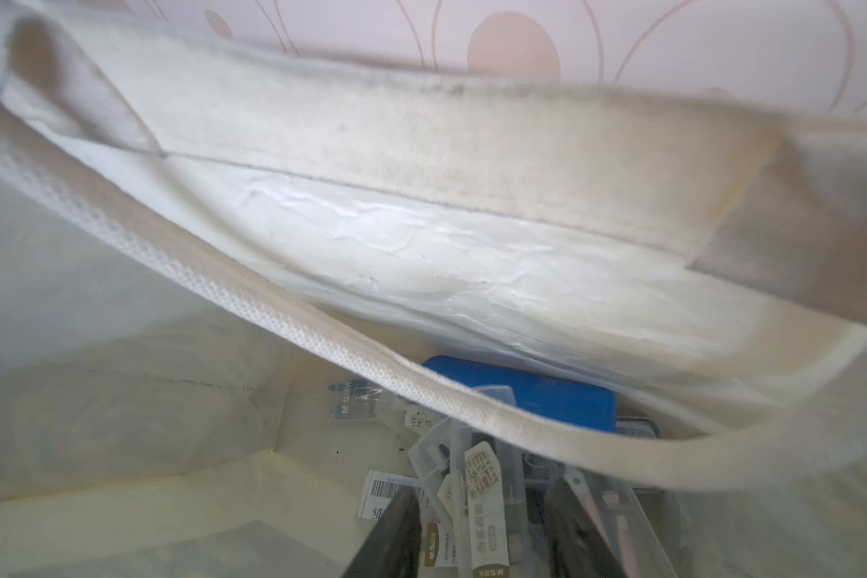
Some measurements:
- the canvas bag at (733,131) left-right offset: 4 centimeters right.
